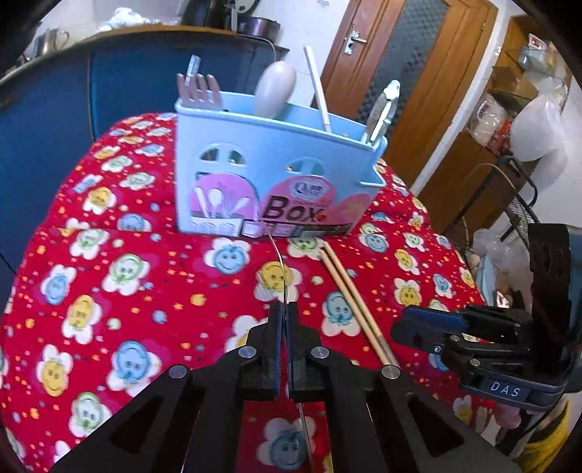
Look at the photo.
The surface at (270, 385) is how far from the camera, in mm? 67 mm
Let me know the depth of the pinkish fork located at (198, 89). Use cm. 9.7 cm
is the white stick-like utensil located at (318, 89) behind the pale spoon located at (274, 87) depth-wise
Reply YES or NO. YES
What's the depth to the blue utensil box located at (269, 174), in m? 0.152 m
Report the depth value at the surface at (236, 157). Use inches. 5.6 in
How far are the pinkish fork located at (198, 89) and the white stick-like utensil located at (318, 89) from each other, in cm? 12.0 cm
